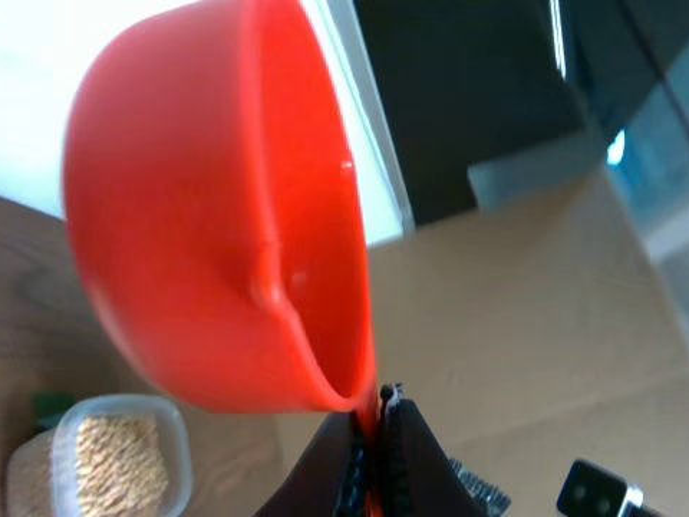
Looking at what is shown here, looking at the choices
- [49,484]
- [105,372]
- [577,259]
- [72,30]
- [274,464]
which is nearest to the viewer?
[72,30]

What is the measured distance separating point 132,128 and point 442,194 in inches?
34.86

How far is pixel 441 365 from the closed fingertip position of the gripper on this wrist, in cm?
76.5

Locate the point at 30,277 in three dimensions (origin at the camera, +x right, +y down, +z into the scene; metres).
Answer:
(-0.307, 0.019, 0.478)

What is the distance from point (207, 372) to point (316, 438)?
2.2 cm

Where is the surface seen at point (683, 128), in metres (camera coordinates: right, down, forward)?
(1.812, -0.694, 2.341)

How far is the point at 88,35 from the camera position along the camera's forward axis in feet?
1.039

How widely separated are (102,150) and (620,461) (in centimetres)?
87.9

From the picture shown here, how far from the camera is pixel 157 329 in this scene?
0.210 ft

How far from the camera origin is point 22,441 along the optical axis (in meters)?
0.414

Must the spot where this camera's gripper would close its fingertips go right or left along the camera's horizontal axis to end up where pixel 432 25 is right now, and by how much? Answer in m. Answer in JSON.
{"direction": "right", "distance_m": 0.125}

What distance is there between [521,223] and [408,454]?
856 mm

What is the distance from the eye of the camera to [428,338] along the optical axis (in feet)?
2.765

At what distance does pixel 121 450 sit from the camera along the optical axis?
0.441m

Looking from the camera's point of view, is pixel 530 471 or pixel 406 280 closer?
pixel 530 471

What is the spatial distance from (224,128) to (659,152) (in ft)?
10.257

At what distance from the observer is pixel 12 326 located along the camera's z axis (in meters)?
0.442

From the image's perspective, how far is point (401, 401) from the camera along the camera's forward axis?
0.090m

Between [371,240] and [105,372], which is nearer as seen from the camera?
[105,372]

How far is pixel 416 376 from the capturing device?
32.60 inches

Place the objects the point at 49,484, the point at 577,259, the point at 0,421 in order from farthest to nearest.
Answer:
1. the point at 577,259
2. the point at 0,421
3. the point at 49,484

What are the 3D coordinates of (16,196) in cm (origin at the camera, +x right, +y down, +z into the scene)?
(-31.9, -6.1, 47.6)

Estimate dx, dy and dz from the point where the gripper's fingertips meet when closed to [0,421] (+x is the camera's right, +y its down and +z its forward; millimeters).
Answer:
(-289, 101, 307)

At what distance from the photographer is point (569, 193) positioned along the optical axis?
849 millimetres

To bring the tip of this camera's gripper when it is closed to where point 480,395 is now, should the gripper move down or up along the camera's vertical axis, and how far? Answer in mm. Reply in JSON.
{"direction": "down", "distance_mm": 205}

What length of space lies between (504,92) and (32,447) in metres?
0.816

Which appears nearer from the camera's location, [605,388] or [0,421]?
[0,421]
